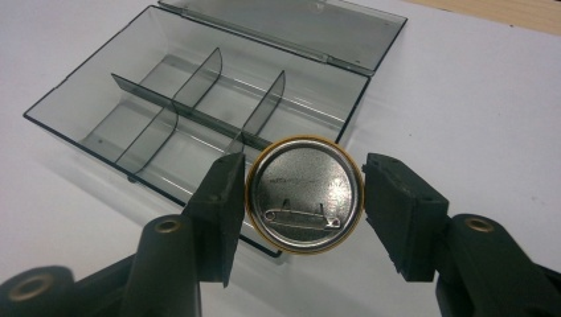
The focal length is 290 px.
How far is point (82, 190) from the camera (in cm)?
19.9
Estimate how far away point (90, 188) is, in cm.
19.9
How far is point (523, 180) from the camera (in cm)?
18.6
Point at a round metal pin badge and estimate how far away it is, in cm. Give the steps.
Pixel: (304, 194)
Edge pixels: (304, 136), (304, 254)
Size in pixels = 254 − 136 = 118 px
True size ≈ 3.9 cm
Distance = focal length × true size ÷ size in pixels = 290 × 3.9 ÷ 118 = 9.6 cm
